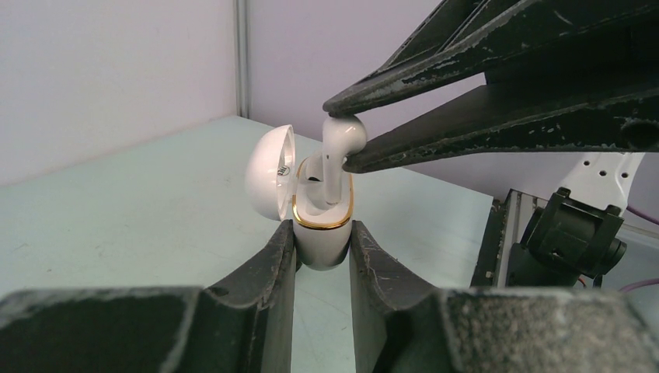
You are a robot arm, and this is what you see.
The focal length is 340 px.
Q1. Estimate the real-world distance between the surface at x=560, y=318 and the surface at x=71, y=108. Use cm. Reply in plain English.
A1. Measured point to point, the surface at x=560, y=318 and the surface at x=71, y=108 are 75.9 cm apart.

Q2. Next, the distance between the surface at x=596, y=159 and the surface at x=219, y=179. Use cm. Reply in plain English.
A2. The segment joining the surface at x=596, y=159 and the surface at x=219, y=179 has a length of 56.9 cm.

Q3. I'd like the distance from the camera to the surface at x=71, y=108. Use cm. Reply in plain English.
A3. The surface at x=71, y=108 lies at roughly 59.2 cm from the camera.

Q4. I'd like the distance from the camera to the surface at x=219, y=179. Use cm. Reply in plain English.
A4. In this image, the depth of the surface at x=219, y=179 is roughly 63.0 cm.

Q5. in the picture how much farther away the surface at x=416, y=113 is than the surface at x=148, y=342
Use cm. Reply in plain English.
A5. The offset in depth of the surface at x=416, y=113 relative to the surface at x=148, y=342 is 69.6 cm.

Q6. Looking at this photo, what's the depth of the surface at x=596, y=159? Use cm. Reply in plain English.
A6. Relative to the camera, the surface at x=596, y=159 sits at a depth of 36.1 cm.

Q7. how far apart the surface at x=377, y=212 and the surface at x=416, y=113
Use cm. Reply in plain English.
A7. The surface at x=416, y=113 lies at a distance from the surface at x=377, y=212 of about 26.8 cm.

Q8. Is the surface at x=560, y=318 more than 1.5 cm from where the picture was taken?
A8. Yes

